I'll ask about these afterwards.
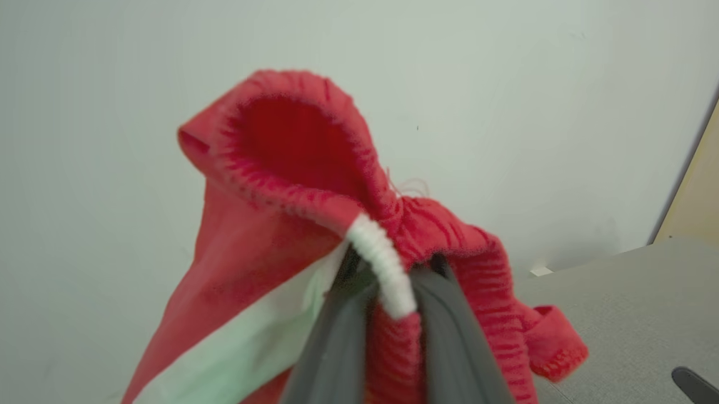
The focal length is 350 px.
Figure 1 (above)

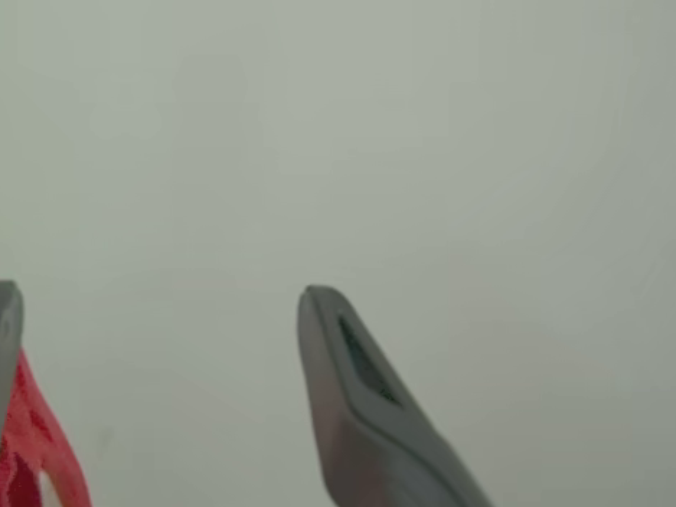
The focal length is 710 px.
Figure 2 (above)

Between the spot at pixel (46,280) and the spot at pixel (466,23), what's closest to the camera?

spot at pixel (466,23)

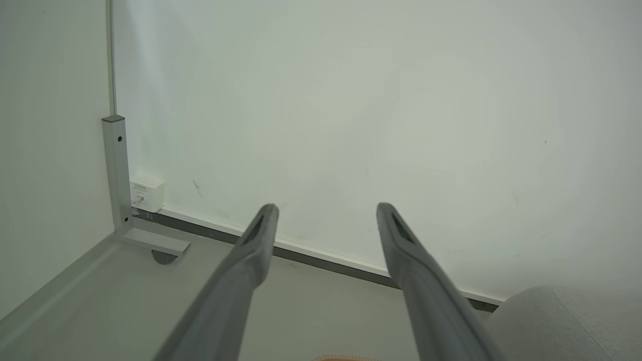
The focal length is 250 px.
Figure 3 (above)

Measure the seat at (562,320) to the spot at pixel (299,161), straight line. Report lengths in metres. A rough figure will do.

0.68

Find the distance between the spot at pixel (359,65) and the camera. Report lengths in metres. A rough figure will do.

0.56

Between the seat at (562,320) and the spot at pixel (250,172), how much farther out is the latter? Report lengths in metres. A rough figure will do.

0.24

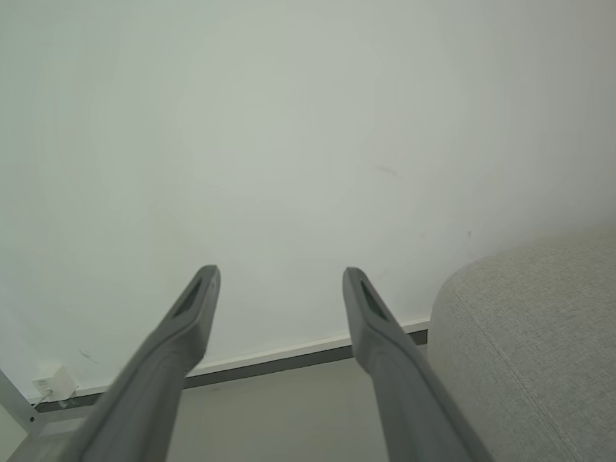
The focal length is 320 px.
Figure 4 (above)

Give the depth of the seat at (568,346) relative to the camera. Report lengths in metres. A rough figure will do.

0.26

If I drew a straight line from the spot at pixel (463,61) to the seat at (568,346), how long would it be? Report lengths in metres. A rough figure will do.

0.48

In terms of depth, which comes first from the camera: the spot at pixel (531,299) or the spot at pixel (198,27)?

spot at pixel (531,299)

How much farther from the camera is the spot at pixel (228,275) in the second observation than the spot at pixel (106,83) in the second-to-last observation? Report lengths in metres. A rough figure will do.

0.23

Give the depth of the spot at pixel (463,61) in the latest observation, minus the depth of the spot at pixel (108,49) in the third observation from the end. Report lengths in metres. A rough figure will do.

-0.10

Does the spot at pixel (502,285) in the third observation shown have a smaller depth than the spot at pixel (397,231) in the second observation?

no

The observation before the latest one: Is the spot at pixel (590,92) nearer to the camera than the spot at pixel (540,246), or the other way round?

spot at pixel (590,92)

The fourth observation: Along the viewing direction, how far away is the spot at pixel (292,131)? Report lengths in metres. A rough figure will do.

0.60

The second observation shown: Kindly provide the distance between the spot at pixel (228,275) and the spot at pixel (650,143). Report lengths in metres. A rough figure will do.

0.37

